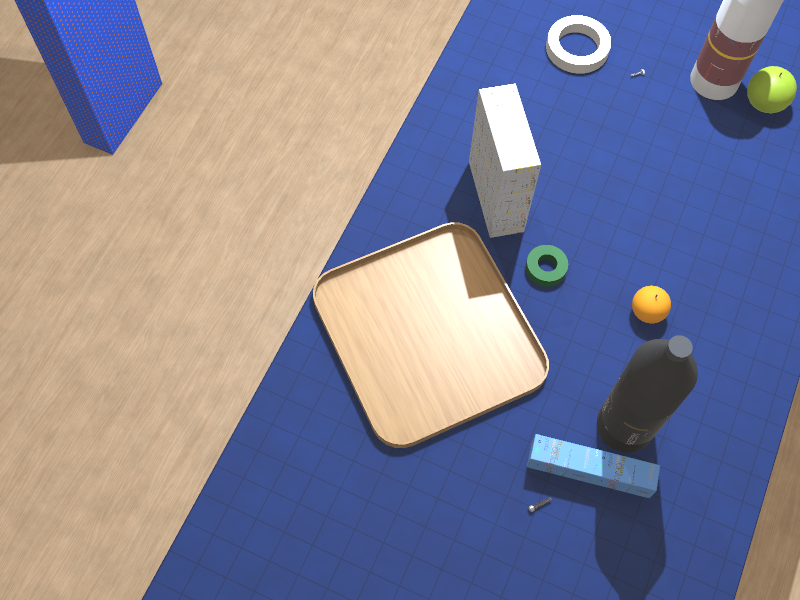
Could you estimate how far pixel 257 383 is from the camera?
7.572 feet

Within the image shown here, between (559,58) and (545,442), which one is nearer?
(545,442)

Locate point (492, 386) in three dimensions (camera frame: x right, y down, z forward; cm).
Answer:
(14.4, 13.5, 151.9)

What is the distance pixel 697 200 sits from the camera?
1.67 metres

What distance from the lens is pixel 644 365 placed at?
1.27 meters

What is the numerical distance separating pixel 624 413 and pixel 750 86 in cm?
71.3

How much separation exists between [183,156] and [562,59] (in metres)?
1.19

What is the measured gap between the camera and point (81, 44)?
2.25 metres

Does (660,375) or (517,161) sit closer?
(660,375)

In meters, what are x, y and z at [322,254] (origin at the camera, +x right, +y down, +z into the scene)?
(-0.195, -0.115, 2.459)

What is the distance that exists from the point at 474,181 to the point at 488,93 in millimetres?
204

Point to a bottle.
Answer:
(647,393)

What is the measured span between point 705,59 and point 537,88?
0.29m

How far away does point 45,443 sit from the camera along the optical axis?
223.9 centimetres

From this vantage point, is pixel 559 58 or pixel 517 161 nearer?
pixel 517 161

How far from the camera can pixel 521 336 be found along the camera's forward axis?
1.56m

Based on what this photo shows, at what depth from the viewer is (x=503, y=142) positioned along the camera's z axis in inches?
58.01

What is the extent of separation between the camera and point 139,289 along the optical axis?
2410 mm
